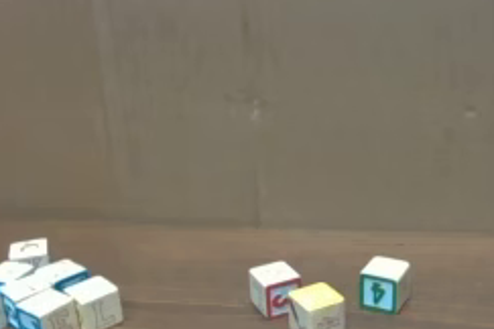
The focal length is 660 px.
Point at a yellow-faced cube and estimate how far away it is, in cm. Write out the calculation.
Position in the image: (316, 317)
Edge pixels: (289, 314), (344, 314)
Size in the image = 344 - 289 = 55 px
Physical size ≈ 3.8 cm
Depth = focal length · physical size / size in the image = 660 · 3.8 / 55 = 45.6 cm
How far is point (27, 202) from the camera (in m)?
0.714
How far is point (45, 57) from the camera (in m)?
0.632
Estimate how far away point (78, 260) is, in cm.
60.4
